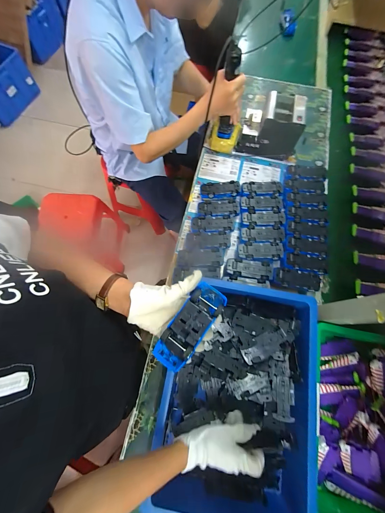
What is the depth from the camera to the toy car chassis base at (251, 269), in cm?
58.8
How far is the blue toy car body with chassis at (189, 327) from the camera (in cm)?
32.6
